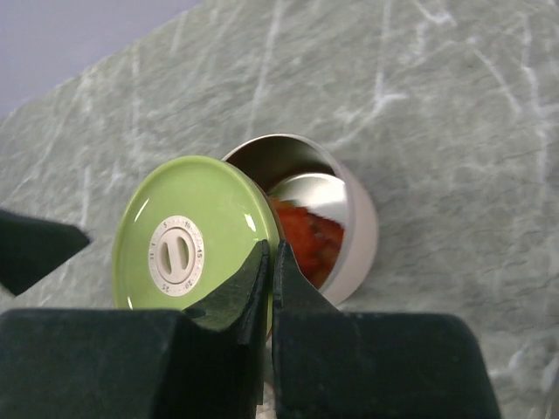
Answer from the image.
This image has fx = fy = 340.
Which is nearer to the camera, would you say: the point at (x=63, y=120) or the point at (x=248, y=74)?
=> The point at (x=248, y=74) is closest.
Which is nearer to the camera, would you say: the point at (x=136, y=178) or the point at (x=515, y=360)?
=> The point at (x=515, y=360) is closest.
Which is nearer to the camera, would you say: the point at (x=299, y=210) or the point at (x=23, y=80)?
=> The point at (x=299, y=210) is closest.
